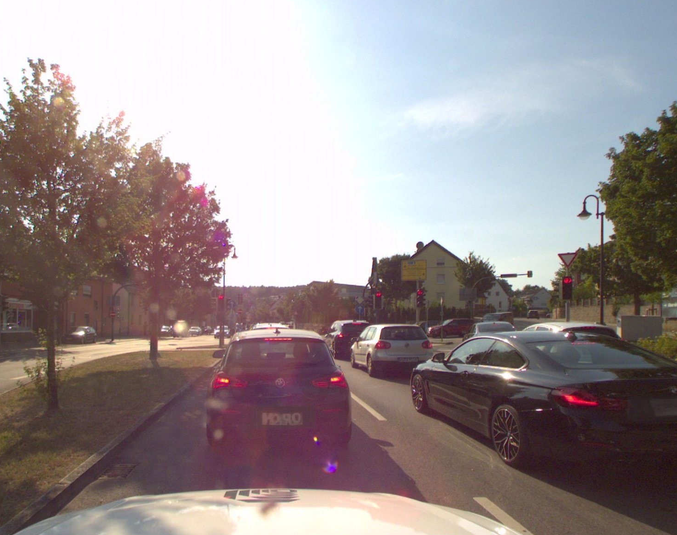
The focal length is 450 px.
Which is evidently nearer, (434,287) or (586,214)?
(586,214)

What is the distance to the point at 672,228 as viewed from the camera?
1438 cm

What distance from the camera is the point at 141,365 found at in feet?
47.4

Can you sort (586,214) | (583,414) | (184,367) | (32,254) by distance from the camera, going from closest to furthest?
1. (583,414)
2. (32,254)
3. (184,367)
4. (586,214)

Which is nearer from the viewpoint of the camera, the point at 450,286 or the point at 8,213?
the point at 8,213

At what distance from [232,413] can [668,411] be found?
157 inches

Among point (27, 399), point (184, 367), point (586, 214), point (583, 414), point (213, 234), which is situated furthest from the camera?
point (586, 214)

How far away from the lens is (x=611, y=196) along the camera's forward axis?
17.3 meters

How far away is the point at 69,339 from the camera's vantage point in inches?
1267

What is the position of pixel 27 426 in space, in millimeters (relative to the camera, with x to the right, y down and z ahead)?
(-4213, 2093, 5177)

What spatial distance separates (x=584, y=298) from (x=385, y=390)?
7078 cm

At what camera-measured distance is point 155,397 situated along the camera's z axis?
25.0 ft

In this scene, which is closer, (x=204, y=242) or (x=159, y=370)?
(x=159, y=370)

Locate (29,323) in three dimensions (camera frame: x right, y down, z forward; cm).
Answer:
(-2599, 439, 3311)

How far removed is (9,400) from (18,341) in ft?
102

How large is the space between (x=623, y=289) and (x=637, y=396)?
26.5m

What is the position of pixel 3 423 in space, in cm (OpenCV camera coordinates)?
(-470, 213, 531)

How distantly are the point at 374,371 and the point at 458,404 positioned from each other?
204 inches

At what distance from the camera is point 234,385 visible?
4.87 meters

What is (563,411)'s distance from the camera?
426 cm

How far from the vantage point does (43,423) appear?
212 inches

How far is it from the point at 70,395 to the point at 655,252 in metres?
16.0

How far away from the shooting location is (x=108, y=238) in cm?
604
